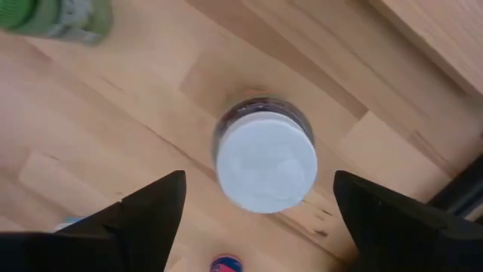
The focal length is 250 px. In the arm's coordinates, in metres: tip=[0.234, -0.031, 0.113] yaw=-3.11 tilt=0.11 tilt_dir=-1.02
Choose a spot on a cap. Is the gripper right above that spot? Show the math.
Cap: at (266, 162)
Spot straight below the gripper: (263, 170)
Error right in the image ≈ 0.002 m
Error up in the image ≈ 0.004 m
Image right, in the arm's axes = (cos(yaw), sin(yaw)) = (cos(-3.11), sin(-3.11)) = (-1.000, -0.032)
Image up, in the arm's axes = (-sin(yaw), cos(yaw)) = (0.032, -1.000)
Move = error right × image right + error up × image up = 0.002 × (-1.000, -0.032) + 0.004 × (0.032, -1.000) = (-0.002, -0.004) m
New position = tip + move = (0.234, -0.031) + (-0.002, -0.004) = (0.232, -0.035) m
Distance to move = √((-0.002)² + (-0.004)²) = 0.004 m
Lined up (within 0.02 m)? 0.004 < 0.02, so yes
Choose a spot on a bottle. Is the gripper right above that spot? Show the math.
Bottle: at (74, 21)
Spot straight below the gripper: (263, 170)
Error right in the image ≈ -0.131 m
Error up in the image ≈ 0.081 m
Image right, in the arm's axes = (cos(yaw), sin(yaw)) = (cos(-3.11), sin(-3.11)) = (-1.000, -0.032)
Image up, in the arm's axes = (-sin(yaw), cos(yaw)) = (0.032, -1.000)
Move = error right × image right + error up × image up = -0.131 × (-1.000, -0.032) + 0.081 × (0.032, -1.000) = (0.134, -0.077) m
New position = tip + move = (0.234, -0.031) + (0.134, -0.077) = (0.368, -0.108) m
Distance to move = √(0.134² + (-0.077)²) = 0.155 m
Lined up (within 0.02 m)? 0.155 ≥ 0.02, so no
